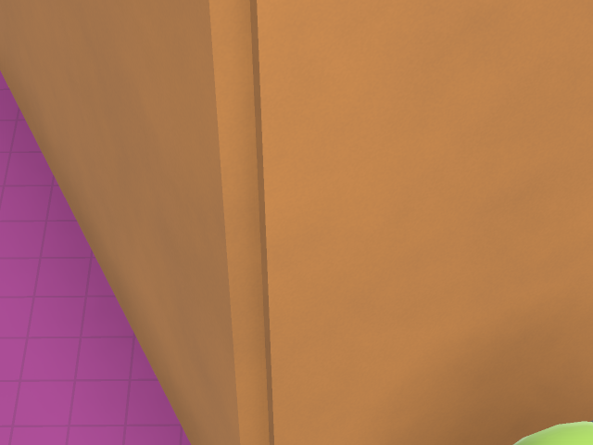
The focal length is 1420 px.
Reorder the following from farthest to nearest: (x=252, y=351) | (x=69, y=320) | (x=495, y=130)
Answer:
(x=69, y=320) → (x=252, y=351) → (x=495, y=130)

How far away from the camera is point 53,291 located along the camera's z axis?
0.51m

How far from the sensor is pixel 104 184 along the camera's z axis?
1.476ft

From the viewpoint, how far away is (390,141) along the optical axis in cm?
32.4

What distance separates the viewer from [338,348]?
371 mm

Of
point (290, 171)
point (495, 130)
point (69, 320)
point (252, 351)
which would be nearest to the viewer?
point (290, 171)

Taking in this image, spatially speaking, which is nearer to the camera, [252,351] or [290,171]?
[290,171]

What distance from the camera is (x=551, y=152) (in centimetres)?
35.5

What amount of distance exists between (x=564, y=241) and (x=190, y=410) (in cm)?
13.1

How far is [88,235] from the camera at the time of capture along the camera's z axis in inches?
20.23

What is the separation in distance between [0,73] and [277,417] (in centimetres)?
26.6

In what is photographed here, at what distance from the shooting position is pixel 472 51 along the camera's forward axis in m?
0.32

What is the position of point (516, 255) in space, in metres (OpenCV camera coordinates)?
(0.059, 0.009, 0.379)

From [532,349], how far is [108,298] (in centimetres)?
16.4

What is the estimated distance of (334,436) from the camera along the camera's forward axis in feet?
1.31

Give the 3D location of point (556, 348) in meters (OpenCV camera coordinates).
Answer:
(0.077, 0.037, 0.422)

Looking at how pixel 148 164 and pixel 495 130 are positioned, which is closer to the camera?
pixel 495 130

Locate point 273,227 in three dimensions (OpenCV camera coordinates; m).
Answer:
(-0.005, 0.001, 0.327)

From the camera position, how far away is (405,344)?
1.260ft

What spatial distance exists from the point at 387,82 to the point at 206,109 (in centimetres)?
4.0

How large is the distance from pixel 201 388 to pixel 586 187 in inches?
4.93

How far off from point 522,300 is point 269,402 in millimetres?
77
